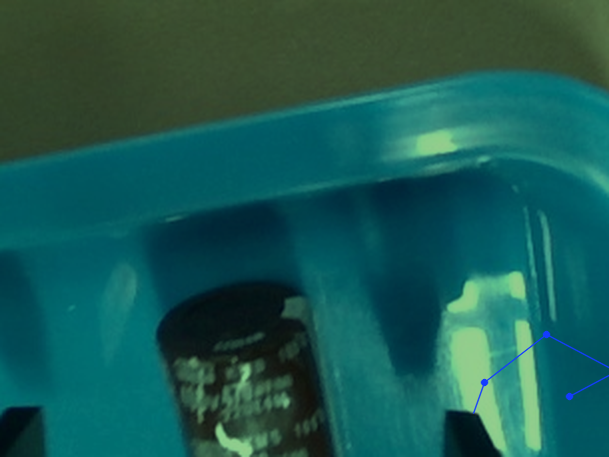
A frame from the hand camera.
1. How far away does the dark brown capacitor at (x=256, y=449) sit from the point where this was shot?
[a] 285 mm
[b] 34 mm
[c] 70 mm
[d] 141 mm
d
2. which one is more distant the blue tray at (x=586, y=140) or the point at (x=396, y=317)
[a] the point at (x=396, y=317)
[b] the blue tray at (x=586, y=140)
a
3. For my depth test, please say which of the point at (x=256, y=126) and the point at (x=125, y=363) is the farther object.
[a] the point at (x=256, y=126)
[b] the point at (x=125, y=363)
b
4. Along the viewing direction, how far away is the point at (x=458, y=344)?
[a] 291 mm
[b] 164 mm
b
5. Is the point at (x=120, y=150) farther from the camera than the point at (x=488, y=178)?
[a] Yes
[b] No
b
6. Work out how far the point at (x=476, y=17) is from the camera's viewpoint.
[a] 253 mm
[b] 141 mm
b
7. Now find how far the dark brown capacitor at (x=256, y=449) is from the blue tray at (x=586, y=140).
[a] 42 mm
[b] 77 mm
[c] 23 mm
b
